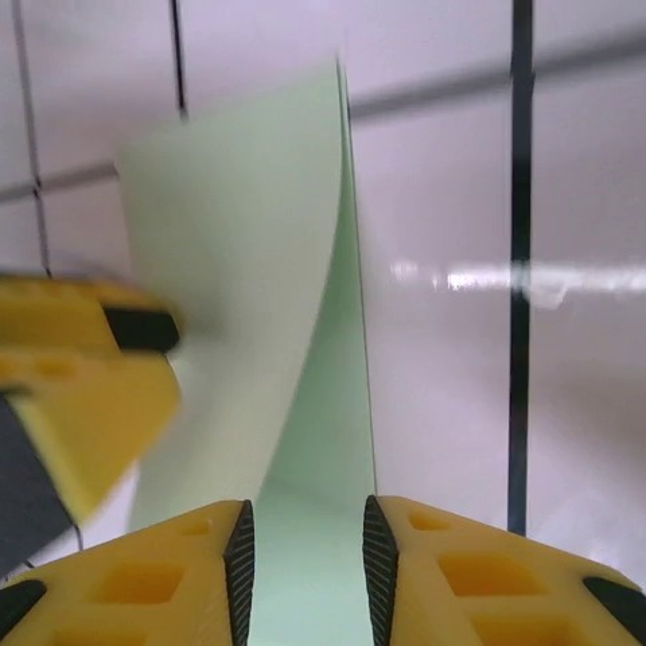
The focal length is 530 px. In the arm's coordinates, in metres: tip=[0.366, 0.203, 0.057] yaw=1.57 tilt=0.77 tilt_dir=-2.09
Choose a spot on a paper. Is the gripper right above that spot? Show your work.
Paper: at (252, 256)
Where the gripper would land: (424, 456)
Gap right in the image ≈ -0.052 m
Gap up in the image ≈ 0.049 m
Image right, in the arm's axes = (cos(yaw), sin(yaw)) = (cos(1.57), sin(1.57)) = (0.001, 1.000)
Image up, in the arm's axes = (-sin(yaw), cos(yaw)) = (-1.000, 0.001)
Move = gap right * image right + gap up * image up = -0.052 * (0.001, 1.000) + 0.049 * (-1.000, 0.001) = (-0.049, -0.052) m
Target = tip + move = (0.366, 0.203) + (-0.049, -0.052) = (0.317, 0.151) m
Distance to move = sqrt((-0.049)^2 + (-0.052)^2) = 0.071 m
Lined up (within 0.02 m)? 0.071 >= 0.02, so no
